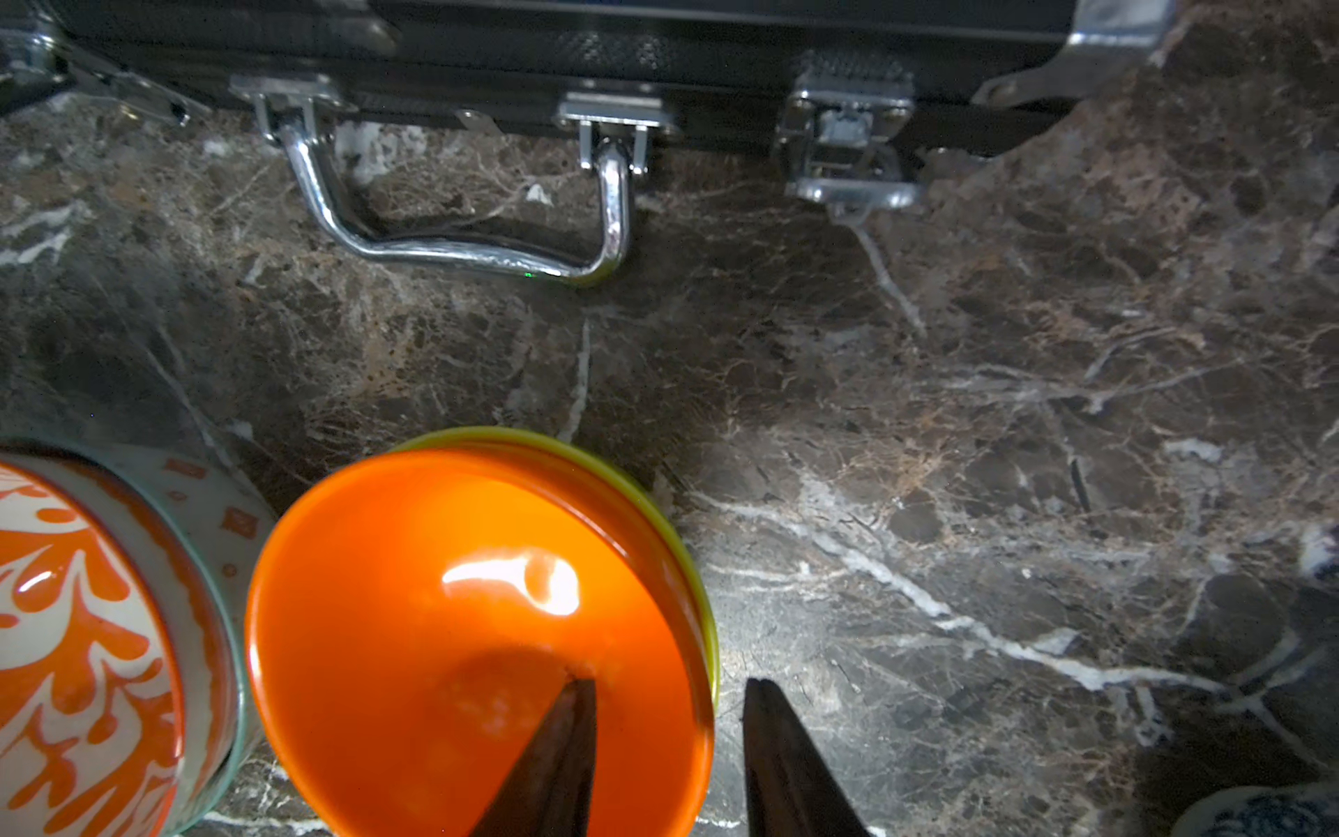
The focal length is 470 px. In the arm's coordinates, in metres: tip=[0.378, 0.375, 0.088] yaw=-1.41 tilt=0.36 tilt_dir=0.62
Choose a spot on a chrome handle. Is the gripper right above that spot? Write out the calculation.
Chrome handle: pixel (464, 246)
Spot straight below the gripper: (699, 555)
Offset right in the image ~ -0.076 m
Offset up in the image ~ 0.096 m
Image right, in the arm's axes = (cos(yaw), sin(yaw)) = (cos(-1.41), sin(-1.41)) = (0.160, -0.987)
Image up, in the arm's axes = (-sin(yaw), cos(yaw)) = (0.987, 0.160)
Move = offset right * image right + offset up * image up = -0.076 * (0.160, -0.987) + 0.096 * (0.987, 0.160) = (0.083, 0.090) m
New position = tip + move = (0.378, 0.375) + (0.083, 0.090) = (0.461, 0.465) m
Length of the move = sqrt(0.083**2 + 0.090**2) = 0.122 m
Lined up (within 0.02 m)? 0.122 >= 0.02, so no
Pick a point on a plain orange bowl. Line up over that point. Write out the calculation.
Plain orange bowl: pixel (448, 623)
Spot straight below the gripper: (699, 555)
Offset right in the image ~ -0.066 m
Offset up in the image ~ -0.005 m
Image right, in the arm's axes = (cos(yaw), sin(yaw)) = (cos(-1.41), sin(-1.41)) = (0.160, -0.987)
Image up, in the arm's axes = (-sin(yaw), cos(yaw)) = (0.987, 0.160)
Move = offset right * image right + offset up * image up = -0.066 * (0.160, -0.987) + (-0.005) * (0.987, 0.160) = (-0.015, 0.064) m
New position = tip + move = (0.378, 0.375) + (-0.015, 0.064) = (0.363, 0.439) m
Length of the move = sqrt((-0.015)**2 + 0.064**2) = 0.066 m
Lined up before moving (within 0.02 m)? 0.066 >= 0.02, so no
